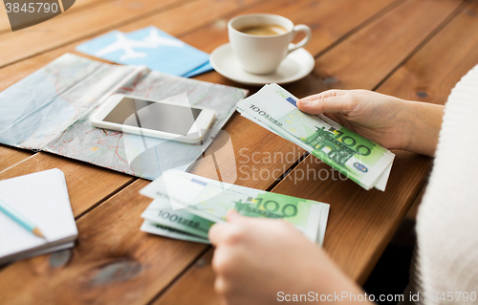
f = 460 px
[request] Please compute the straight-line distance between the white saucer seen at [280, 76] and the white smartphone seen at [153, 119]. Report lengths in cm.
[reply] 18 cm
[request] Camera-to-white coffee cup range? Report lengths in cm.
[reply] 54 cm
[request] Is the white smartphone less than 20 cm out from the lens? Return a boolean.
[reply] false
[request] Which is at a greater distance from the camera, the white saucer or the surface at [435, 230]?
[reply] the white saucer
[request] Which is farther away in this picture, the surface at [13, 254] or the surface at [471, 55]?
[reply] the surface at [471, 55]
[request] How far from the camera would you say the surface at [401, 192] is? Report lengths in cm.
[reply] 43 cm
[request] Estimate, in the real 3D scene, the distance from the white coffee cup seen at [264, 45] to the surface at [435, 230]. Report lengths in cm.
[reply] 29 cm
